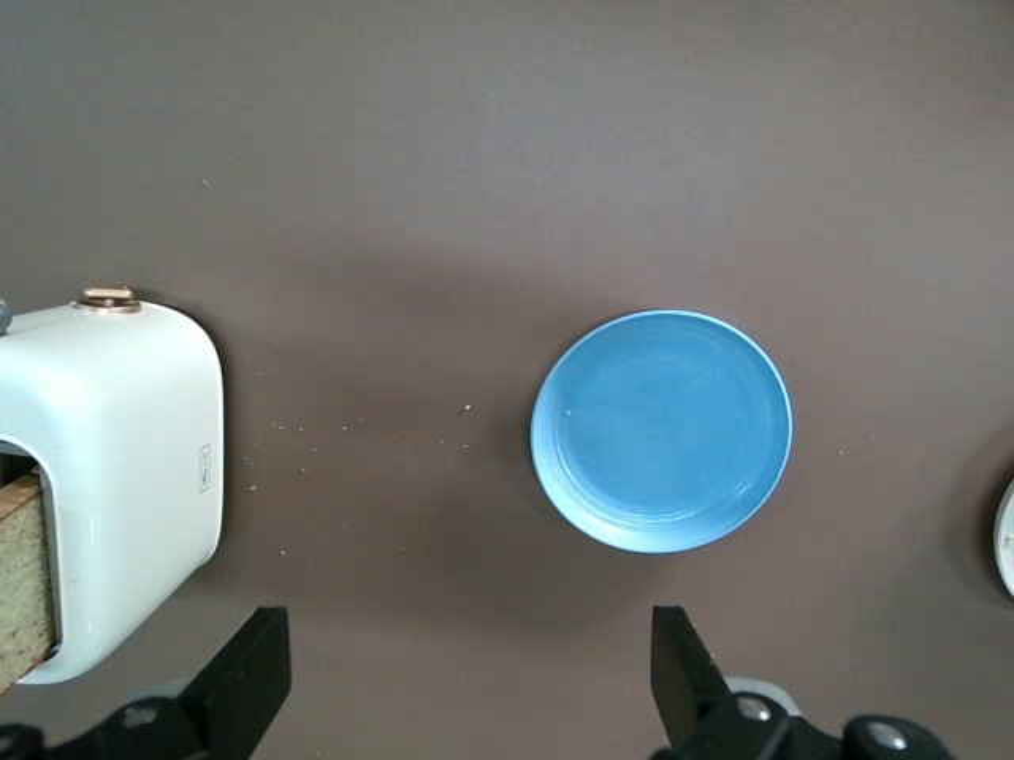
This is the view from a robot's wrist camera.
The blue plate is approximately 20 centimetres in width.
Depth-wise, of the blue plate and the white toaster, the nearer is the white toaster.
